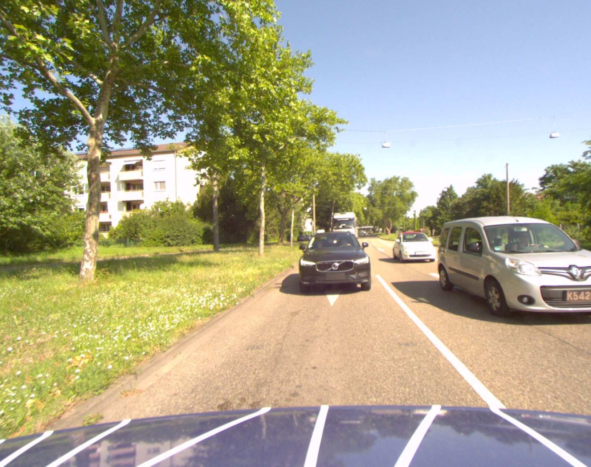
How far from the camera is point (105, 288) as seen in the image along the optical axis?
9614 millimetres

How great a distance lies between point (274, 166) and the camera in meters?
22.0

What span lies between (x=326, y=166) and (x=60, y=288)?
1101 inches

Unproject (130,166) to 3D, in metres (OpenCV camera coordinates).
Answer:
(-22.64, -9.35, 48.98)

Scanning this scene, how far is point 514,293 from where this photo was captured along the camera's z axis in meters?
4.96

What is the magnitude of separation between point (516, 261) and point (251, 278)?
7904 millimetres

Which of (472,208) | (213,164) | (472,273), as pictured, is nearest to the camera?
(472,273)

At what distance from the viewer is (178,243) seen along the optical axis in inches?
1425

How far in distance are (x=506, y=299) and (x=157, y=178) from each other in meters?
47.0

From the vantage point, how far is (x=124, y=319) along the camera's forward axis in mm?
6314

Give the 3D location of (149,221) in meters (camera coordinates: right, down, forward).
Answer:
(-14.28, -1.17, 34.61)

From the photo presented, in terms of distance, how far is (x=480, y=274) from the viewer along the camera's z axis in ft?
18.8

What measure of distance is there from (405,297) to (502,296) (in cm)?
311

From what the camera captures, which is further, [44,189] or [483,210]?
[483,210]

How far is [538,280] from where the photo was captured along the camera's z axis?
4.96m

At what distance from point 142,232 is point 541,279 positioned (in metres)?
34.4

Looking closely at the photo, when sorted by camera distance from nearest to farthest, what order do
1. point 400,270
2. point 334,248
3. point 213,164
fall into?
point 334,248 < point 400,270 < point 213,164

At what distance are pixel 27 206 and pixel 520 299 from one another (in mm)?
26544

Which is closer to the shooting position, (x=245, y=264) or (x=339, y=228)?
(x=245, y=264)

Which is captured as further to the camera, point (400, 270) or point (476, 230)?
point (400, 270)

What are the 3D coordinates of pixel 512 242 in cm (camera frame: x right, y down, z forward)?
(480, 21, 683)

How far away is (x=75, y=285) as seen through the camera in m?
9.63

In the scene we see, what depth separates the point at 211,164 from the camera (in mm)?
16733
